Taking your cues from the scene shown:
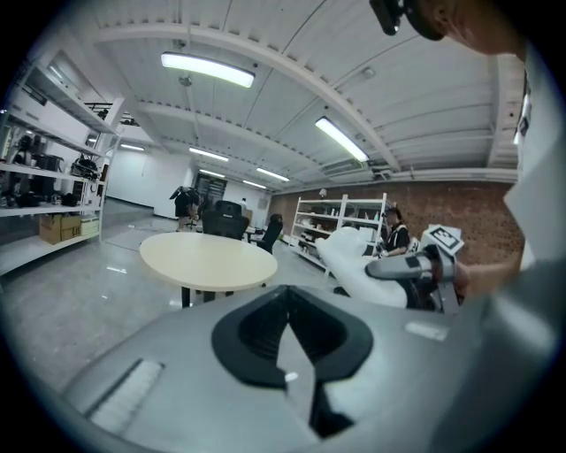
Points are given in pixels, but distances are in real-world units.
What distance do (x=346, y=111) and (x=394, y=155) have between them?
143.6 centimetres

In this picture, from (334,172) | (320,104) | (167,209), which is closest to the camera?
(320,104)

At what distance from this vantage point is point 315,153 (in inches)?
106.68

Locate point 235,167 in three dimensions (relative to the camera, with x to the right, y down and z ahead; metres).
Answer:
(-1.666, -1.857, 4.286)

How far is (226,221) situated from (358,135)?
2.232 metres

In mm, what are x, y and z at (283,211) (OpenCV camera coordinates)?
(-20, -375, 4788)

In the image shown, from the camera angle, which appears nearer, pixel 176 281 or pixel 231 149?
pixel 176 281

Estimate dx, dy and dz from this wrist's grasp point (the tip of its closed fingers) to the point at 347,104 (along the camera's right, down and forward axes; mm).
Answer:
(727, -1413, 1065)

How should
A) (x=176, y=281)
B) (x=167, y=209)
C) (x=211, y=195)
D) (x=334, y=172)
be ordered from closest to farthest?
(x=176, y=281) → (x=334, y=172) → (x=167, y=209) → (x=211, y=195)

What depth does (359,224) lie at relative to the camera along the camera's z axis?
2.716 m

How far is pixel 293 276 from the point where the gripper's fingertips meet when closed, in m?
2.320

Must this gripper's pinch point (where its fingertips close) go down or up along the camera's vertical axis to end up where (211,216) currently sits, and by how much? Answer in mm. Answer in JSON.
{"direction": "up", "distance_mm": 98}

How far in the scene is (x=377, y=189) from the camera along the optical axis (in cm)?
251.5

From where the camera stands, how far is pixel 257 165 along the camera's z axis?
408.6cm

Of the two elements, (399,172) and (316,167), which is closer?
(399,172)

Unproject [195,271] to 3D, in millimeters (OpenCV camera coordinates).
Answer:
(-372, 209, 481)

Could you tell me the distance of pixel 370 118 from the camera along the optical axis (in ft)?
4.299

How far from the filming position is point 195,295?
1093 mm

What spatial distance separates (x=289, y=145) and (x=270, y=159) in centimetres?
104.3

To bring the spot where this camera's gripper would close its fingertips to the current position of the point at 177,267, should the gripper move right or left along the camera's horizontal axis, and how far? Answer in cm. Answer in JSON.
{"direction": "left", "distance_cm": 45.1}

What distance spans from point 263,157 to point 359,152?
2.548 metres

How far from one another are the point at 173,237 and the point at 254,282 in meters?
0.715

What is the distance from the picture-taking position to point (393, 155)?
1855mm

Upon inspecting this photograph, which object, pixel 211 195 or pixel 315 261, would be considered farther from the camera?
pixel 211 195

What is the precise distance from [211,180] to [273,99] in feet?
12.513

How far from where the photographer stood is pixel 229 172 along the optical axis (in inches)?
173.87

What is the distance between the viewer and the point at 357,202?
2.398m
